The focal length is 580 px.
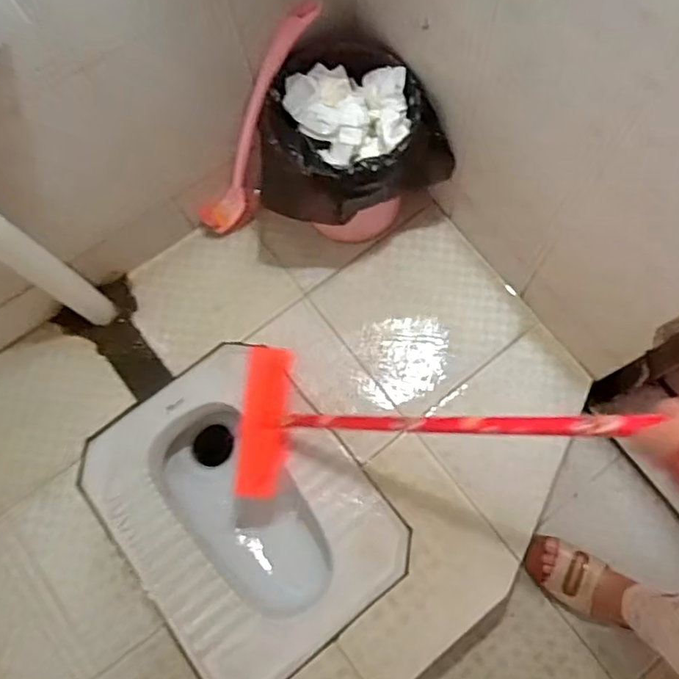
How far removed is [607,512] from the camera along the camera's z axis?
1.020 m

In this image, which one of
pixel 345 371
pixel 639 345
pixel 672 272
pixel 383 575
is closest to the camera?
pixel 672 272

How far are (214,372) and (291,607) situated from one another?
16.10 inches

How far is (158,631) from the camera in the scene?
2.967 ft

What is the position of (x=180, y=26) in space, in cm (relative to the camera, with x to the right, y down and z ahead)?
(-19.7, -39.3, 74.9)

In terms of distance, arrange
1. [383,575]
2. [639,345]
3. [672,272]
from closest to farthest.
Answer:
[672,272] < [639,345] < [383,575]

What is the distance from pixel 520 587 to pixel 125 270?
90.9cm

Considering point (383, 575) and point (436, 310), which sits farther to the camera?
point (436, 310)

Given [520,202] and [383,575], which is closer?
[520,202]

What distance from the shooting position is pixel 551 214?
77.1cm

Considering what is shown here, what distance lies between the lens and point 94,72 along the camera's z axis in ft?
2.375

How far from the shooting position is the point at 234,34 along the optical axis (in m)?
0.801

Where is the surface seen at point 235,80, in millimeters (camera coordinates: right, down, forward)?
(-148, -378, 862)

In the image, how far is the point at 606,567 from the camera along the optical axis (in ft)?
3.096

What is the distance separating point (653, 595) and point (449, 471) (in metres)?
0.377

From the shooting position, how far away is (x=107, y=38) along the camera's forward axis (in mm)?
700

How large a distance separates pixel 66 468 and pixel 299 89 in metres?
0.705

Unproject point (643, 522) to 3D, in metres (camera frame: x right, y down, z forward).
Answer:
(0.549, 0.330, 0.998)

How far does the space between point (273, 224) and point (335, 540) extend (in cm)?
56.9

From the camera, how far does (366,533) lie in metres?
0.936

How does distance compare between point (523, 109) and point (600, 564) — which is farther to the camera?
point (600, 564)

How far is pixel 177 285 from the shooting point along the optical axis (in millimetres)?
1067

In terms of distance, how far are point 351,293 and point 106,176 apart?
426 millimetres
